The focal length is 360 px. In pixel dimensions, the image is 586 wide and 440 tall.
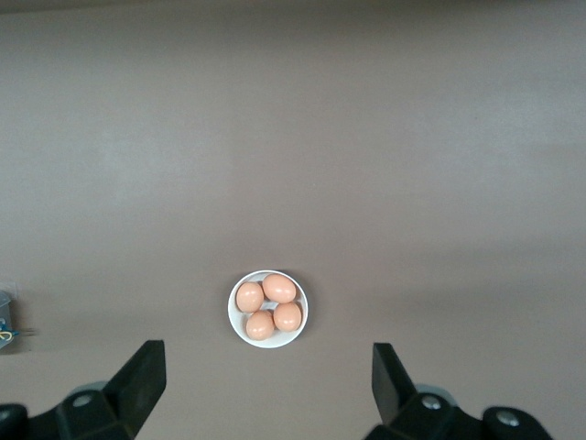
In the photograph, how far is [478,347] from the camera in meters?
0.566

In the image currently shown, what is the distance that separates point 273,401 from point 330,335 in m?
0.148

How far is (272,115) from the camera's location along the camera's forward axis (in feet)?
1.778

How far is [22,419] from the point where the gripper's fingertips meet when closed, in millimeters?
92

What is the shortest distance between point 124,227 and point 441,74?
546 mm

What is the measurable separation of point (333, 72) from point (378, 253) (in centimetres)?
28.5

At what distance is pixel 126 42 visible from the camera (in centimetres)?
53.7

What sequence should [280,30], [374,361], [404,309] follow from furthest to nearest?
[404,309] > [280,30] > [374,361]

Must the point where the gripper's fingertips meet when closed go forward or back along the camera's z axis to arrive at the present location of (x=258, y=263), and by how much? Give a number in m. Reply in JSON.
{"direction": "forward", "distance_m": 0.401}

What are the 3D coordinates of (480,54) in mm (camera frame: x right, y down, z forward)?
(277, -249, 525)

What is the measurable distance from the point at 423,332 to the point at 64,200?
614 millimetres

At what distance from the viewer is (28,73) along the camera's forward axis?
1.791ft

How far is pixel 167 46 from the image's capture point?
53.6 centimetres

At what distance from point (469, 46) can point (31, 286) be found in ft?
2.588

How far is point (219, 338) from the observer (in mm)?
578

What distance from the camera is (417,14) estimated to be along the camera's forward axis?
0.522 metres

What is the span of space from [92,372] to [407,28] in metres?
0.746

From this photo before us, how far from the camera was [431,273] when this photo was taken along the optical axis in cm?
55.8

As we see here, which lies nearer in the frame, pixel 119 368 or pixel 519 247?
pixel 519 247

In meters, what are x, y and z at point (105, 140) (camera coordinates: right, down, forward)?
(-0.298, -0.127, 0.553)

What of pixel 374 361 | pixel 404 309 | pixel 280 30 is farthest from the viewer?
pixel 404 309

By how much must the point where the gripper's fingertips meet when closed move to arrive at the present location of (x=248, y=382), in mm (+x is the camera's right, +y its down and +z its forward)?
(-66, 207, 420)

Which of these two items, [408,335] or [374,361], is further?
[408,335]

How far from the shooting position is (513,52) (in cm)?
52.3

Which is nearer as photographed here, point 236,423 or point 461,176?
point 461,176

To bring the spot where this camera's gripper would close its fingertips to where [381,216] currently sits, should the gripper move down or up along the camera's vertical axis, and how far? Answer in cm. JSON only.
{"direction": "up", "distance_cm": 6.7}

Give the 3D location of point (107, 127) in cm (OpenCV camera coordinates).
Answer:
(-29.4, -14.6, 55.1)
